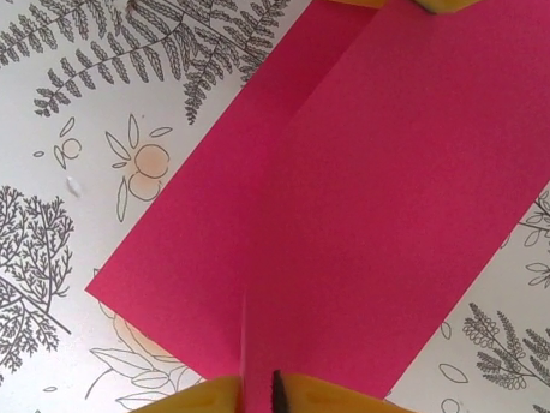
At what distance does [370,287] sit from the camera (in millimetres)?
131

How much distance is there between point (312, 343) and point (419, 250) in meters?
0.04

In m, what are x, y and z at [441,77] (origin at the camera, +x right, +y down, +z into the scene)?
(0.044, -0.034, 0.126)

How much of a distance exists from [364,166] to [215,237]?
0.05 metres

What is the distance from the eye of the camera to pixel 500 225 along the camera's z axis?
5.25 inches

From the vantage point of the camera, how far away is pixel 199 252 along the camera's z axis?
0.14m

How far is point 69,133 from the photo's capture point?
14.1cm

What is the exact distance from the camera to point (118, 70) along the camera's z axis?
0.468 feet

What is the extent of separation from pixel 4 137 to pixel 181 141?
53mm

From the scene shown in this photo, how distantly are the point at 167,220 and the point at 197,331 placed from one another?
0.113 feet

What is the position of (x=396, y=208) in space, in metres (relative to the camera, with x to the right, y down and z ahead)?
(0.033, 0.001, 0.129)

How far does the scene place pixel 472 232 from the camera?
13.3cm

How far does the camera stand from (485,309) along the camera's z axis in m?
0.16

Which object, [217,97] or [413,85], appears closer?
[413,85]

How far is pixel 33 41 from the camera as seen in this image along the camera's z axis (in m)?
0.14

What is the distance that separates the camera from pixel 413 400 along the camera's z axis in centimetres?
15.4

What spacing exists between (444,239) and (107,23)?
0.12m

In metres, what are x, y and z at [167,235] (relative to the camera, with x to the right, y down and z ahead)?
(-0.032, 0.009, 0.139)

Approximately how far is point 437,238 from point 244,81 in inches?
2.94
